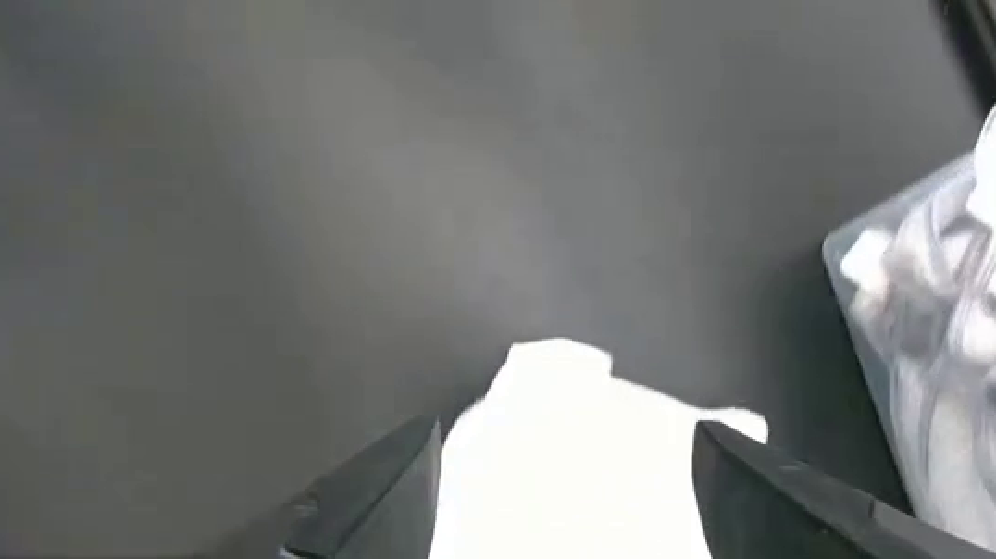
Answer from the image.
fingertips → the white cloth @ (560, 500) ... 21.0cm.
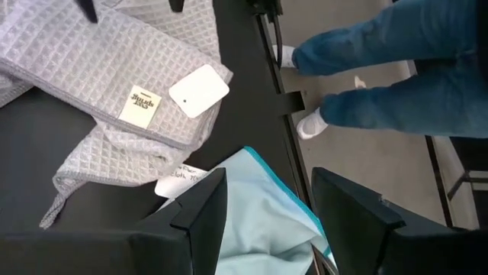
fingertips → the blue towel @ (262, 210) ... 13.7cm.
